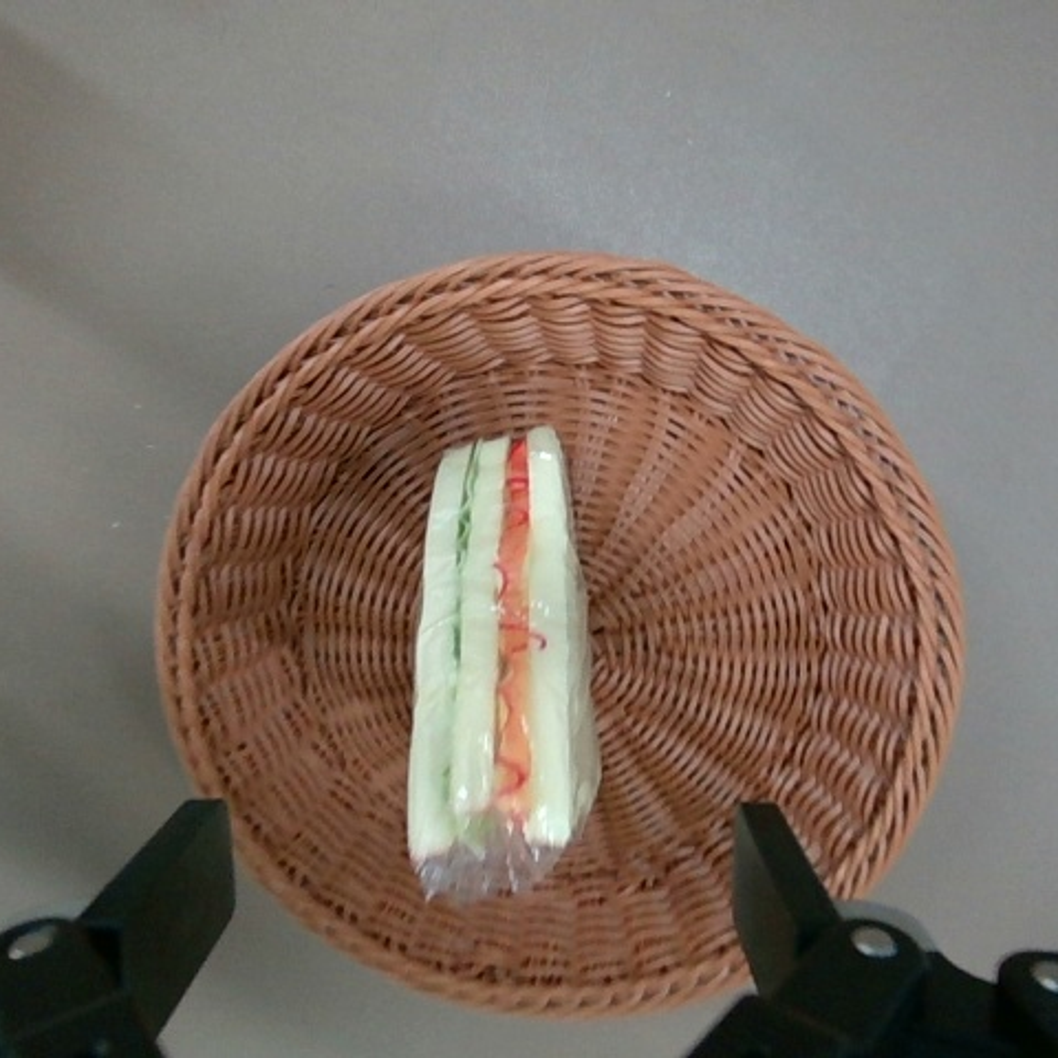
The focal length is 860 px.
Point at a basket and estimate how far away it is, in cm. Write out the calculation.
Location: (768, 664)
Endpoints: (247, 864), (871, 399)
Size in the image = sqrt((871 - 247)^2 + (864 - 399)^2) = 778 px
Physical size: about 28.8 cm
Depth = focal length * physical size / size in the image = 860 * 28.8 / 778 = 31.8 cm
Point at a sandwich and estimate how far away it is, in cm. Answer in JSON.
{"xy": [499, 673], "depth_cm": 26.4}
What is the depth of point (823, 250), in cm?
32.6
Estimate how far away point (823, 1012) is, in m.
0.089
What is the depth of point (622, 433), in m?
0.330
